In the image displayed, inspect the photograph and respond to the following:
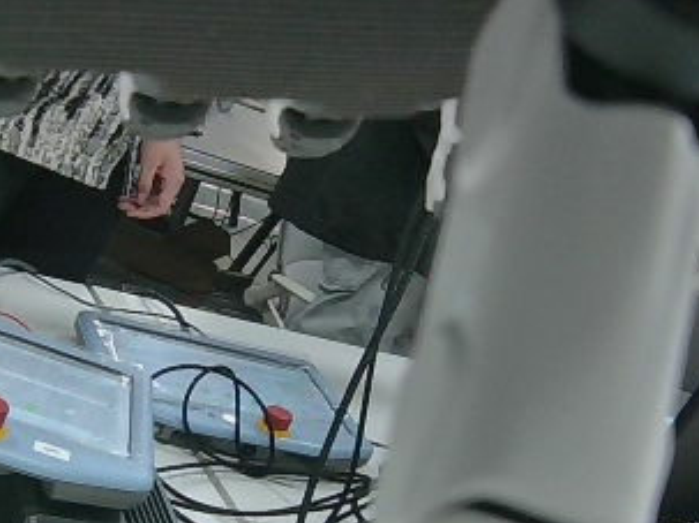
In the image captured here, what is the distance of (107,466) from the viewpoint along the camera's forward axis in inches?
27.99

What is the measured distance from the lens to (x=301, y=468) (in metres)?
1.039

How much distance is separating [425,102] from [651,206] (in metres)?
0.040

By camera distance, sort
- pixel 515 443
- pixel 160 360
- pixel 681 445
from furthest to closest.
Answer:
pixel 160 360 → pixel 681 445 → pixel 515 443

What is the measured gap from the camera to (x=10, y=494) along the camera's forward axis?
0.697 metres

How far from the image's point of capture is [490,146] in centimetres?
7.5

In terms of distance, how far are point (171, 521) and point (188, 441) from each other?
26.0 cm

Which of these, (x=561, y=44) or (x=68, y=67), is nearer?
(x=561, y=44)

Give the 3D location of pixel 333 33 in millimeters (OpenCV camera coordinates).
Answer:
(-2, -20, 95)

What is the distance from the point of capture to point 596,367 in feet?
0.226

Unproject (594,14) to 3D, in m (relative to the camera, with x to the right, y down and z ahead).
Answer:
(0.015, -0.016, 0.072)

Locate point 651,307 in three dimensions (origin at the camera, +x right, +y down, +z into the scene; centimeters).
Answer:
(1.9, 0.3, 7.0)

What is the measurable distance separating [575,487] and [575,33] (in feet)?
0.096

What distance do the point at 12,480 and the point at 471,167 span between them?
26.90 inches

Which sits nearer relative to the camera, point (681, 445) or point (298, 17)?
point (298, 17)

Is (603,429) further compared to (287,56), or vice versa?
(287,56)

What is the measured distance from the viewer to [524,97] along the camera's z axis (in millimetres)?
74

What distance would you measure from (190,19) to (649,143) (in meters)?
0.041

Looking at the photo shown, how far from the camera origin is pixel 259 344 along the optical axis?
51.84 inches

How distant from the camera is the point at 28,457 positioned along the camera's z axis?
673 mm

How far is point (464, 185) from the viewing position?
77 mm

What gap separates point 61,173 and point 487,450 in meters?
1.303

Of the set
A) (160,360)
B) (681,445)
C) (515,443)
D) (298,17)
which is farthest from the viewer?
(160,360)
